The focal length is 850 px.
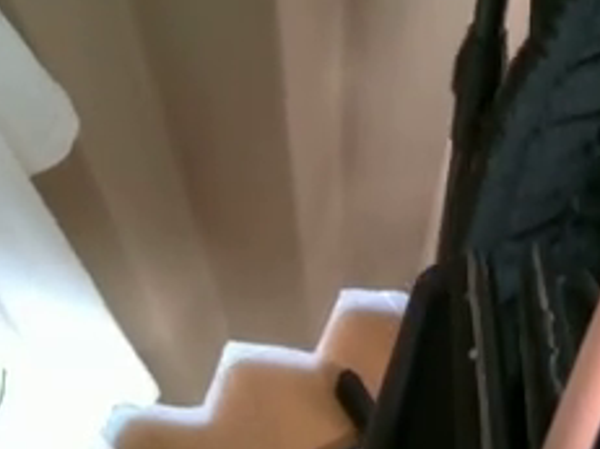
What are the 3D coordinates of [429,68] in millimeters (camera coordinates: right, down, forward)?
(148, -172, 955)

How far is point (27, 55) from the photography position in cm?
63.5

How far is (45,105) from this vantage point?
65.2cm

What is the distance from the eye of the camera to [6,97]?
2.028 ft

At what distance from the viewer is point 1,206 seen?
632 millimetres

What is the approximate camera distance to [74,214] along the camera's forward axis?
0.89 meters

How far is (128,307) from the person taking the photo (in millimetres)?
1044

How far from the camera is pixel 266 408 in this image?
51.60 inches

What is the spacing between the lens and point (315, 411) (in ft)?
4.27

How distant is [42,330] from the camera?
71.2 cm
